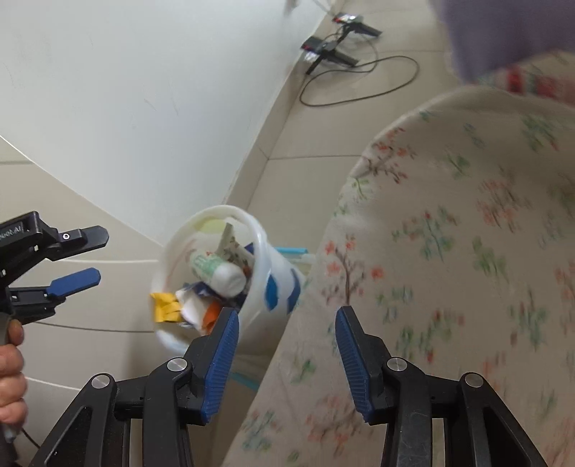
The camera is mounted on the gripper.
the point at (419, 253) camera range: 16.9 centimetres
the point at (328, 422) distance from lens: 14.5 centimetres
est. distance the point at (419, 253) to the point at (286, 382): 16.1 centimetres
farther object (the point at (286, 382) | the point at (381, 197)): the point at (381, 197)
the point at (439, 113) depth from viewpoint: 15.9 centimetres
